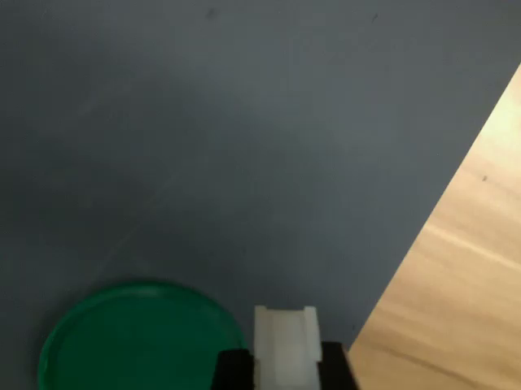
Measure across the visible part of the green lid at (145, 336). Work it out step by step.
True span ≈ 7.9 cm
Edge pixels: (48, 336), (242, 336)
Span in pixels = 242 - 48 = 194 px
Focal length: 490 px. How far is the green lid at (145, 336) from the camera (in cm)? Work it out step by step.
Distance from the camera = focal length × true span / span in pixels = 490 × 7.9 / 194 = 20.0 cm
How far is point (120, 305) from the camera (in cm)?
20.5
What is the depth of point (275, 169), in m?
0.196
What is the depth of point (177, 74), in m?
0.182
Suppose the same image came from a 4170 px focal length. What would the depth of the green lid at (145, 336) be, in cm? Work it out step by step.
Distance from the camera = focal length × true span / span in pixels = 4170 × 7.9 / 194 = 169.8 cm
